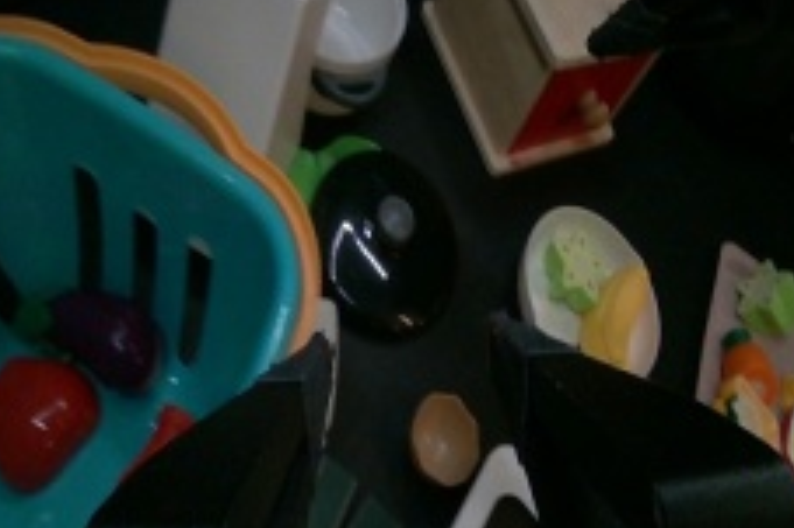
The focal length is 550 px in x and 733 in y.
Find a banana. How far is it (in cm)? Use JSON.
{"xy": [606, 330], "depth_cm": 39.3}
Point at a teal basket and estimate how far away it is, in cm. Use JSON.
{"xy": [61, 180], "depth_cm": 25.9}
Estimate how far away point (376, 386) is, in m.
0.355
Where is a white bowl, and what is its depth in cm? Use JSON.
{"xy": [554, 316], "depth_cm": 41.0}
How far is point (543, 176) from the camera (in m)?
0.476
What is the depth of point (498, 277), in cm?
42.0
